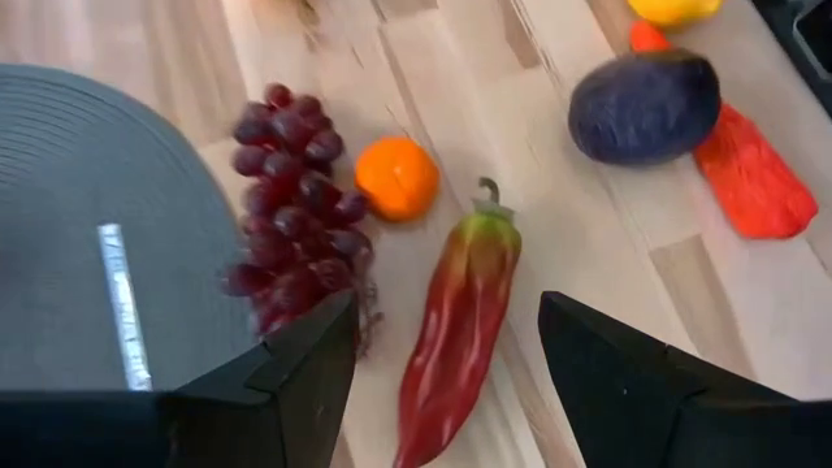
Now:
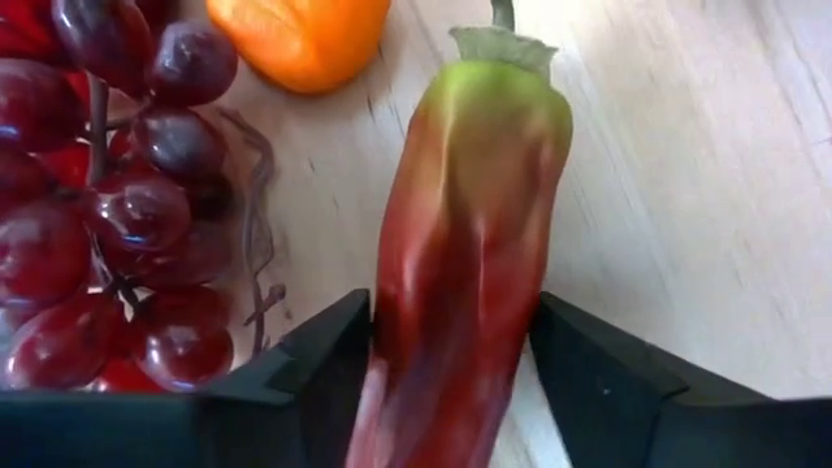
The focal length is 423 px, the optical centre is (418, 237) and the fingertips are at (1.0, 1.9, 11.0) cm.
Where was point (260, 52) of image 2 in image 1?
[379, 202]
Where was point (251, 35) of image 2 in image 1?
[376, 194]
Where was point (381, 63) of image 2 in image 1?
[431, 207]
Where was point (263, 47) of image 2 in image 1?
[381, 200]
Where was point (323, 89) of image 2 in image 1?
[403, 218]
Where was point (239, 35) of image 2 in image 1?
[372, 195]
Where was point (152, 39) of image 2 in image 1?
[336, 197]
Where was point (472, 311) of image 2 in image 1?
[474, 323]
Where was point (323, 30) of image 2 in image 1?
[411, 195]
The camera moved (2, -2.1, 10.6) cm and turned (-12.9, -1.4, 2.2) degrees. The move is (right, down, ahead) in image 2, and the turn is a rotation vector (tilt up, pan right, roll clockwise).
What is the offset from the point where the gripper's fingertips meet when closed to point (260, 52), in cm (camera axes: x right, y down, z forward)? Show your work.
Match in image 1: (379, 202)
Lens distortion: small
Without the rotation = (379, 202) rotated by (12.9, 1.4, -2.2) degrees = (385, 104)
Shift in x = 385 - 260 = 125 px
Pixels from centre = 385 - 418 = -33 px
Depth = (focal length * move right - pixels from centre * move ahead) / shift = (423 * 2 - (-33) * 10.6) / 125 = (846 - (-349.8)) / 125 = 1195.8 / 125 = 9.6 cm
Right of the camera = (x - centre x) * depth / focal length = (260 - 418) * 9.6 / 423 = -3.6 cm
Down from the camera = (y - centre y) * depth / focal length = (52 - 237) * 9.6 / 423 = -4.2 cm
From the fingertips = (right, down, depth) - fingertips = (-3.6, -4.2, 9.6) - (1.0, 1.9, 11.0) = (-4.6, -6.1, -1.4) cm
Between the fingers? no
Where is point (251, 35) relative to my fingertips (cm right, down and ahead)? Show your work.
Match in image 1: (376, 194)
Lens distortion: small
Without the rotation = (376, 194) rotated by (12.9, 1.4, -2.2) degrees = (381, 96)
Shift in x = 381 - 251 = 130 px
Pixels from centre = 381 - 418 = -37 px
Depth = (focal length * move right - pixels from centre * move ahead) / shift = (423 * 2 - (-37) * 10.6) / 130 = (846 - (-392.2)) / 130 = 1238.2 / 130 = 9.5 cm
Right of the camera = (x - centre x) * depth / focal length = (251 - 418) * 9.5 / 423 = -3.8 cm
Down from the camera = (y - centre y) * depth / focal length = (35 - 237) * 9.5 / 423 = -4.5 cm
From the fingertips = (right, down, depth) - fingertips = (-3.8, -4.5, 9.5) - (1.0, 1.9, 11.0) = (-4.8, -6.4, -1.5) cm
Between the fingers? no
